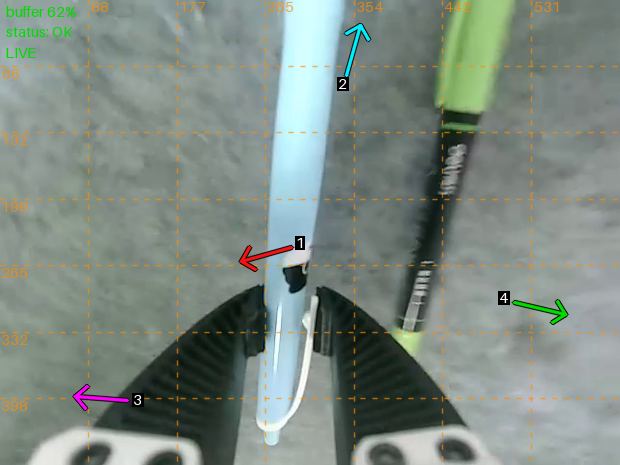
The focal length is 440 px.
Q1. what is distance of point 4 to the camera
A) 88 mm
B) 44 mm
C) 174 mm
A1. C

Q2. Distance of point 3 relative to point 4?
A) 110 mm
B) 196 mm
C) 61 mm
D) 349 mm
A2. B

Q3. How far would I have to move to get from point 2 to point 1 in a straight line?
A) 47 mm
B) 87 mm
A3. B

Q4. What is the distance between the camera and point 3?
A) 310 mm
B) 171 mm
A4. B

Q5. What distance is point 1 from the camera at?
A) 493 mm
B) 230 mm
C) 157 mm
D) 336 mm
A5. C

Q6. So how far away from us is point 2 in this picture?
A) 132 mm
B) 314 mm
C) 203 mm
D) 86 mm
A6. A

